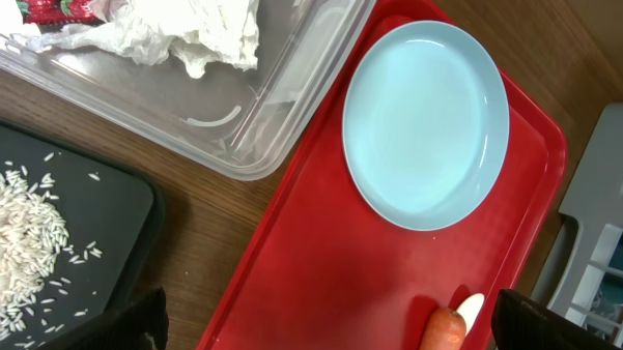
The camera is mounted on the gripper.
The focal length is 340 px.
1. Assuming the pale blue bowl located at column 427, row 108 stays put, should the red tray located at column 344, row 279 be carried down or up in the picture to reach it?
up
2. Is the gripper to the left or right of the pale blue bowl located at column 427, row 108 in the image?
left
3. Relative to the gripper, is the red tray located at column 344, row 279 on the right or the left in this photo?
right
